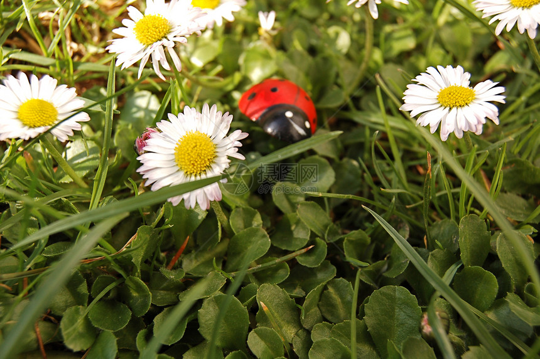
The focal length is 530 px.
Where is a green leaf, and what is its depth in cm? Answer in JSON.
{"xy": [515, 258], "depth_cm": 10.5}
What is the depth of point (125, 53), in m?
0.114
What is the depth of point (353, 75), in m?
0.149
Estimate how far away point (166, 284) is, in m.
0.108
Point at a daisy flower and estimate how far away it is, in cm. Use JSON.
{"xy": [191, 152], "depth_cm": 10.0}
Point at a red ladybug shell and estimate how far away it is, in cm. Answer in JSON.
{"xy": [277, 98], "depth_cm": 12.8}
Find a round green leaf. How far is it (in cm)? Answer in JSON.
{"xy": [278, 310], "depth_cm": 10.5}
